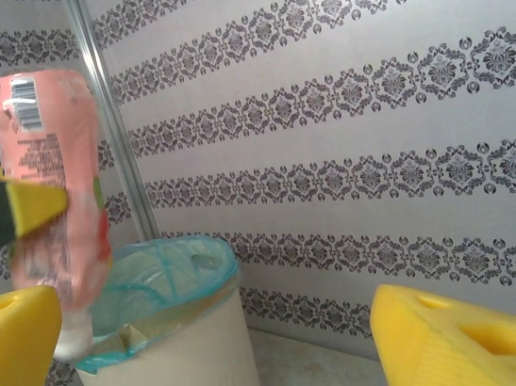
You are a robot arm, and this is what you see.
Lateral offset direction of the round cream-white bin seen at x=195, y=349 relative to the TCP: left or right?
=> left
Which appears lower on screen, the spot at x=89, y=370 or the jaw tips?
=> the spot at x=89, y=370
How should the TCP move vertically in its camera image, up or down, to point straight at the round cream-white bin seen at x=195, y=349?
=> down
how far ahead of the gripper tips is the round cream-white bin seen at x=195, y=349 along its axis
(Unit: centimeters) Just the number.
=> 22.9
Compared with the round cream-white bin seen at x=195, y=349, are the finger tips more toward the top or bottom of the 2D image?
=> top
